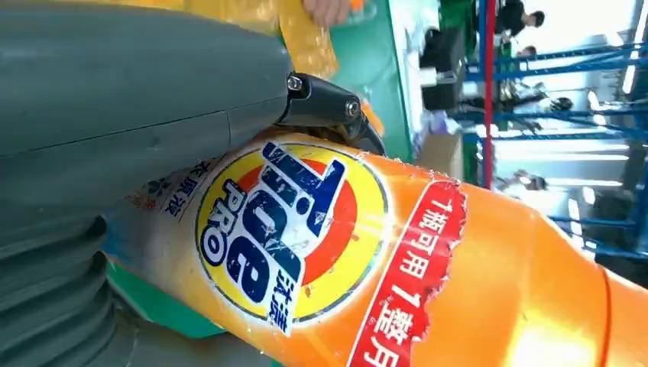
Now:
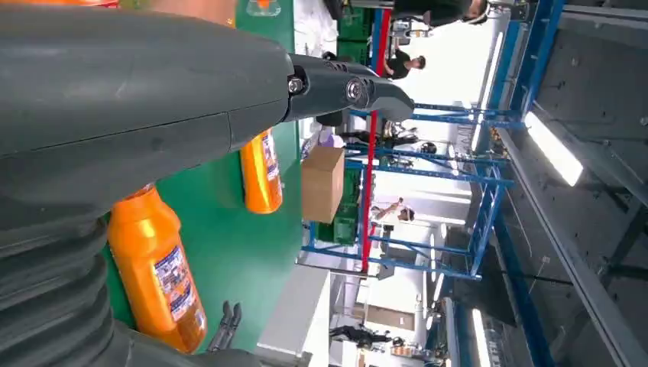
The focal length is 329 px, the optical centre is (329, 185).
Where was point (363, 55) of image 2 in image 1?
[468, 14]
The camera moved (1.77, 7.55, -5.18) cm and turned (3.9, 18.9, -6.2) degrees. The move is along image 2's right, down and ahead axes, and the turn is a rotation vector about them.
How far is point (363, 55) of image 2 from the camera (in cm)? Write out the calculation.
Same point in image 1: (468, 14)
Lens distortion: small
With the camera's turn undone = (468, 14) rotated by (-3.9, -18.9, 6.2) degrees = (364, 63)
Shift in y = 63 - 55 = 8 px, too small to triangulate
Depth ≈ 275.3 cm
